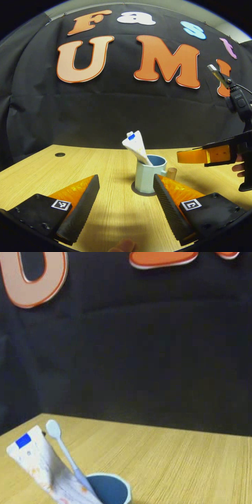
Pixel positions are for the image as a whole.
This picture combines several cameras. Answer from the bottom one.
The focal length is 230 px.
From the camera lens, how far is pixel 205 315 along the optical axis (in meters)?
0.347

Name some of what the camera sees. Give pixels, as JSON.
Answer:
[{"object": "white toothpaste tube", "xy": [50, 473]}]

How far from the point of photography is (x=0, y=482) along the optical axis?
0.373 metres

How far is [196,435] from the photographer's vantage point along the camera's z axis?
452mm

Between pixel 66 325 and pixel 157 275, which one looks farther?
pixel 66 325

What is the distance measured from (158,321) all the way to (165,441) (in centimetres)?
27.9

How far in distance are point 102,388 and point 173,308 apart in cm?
26.6

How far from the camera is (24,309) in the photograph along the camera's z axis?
1.684 feet

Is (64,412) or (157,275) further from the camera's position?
(64,412)

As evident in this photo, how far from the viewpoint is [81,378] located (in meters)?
0.536

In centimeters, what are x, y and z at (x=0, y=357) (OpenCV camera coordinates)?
(-37.9, -9.0, 59.9)

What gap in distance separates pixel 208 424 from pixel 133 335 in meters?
0.260

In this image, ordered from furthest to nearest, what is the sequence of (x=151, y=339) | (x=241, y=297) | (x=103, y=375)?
(x=103, y=375) → (x=151, y=339) → (x=241, y=297)

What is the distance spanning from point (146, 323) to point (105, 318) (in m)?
0.091

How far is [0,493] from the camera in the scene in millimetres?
336

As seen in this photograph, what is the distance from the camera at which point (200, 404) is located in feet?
1.412

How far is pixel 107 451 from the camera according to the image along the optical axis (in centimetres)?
44.6

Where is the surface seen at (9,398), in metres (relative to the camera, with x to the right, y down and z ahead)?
(-0.385, 0.060, 0.660)
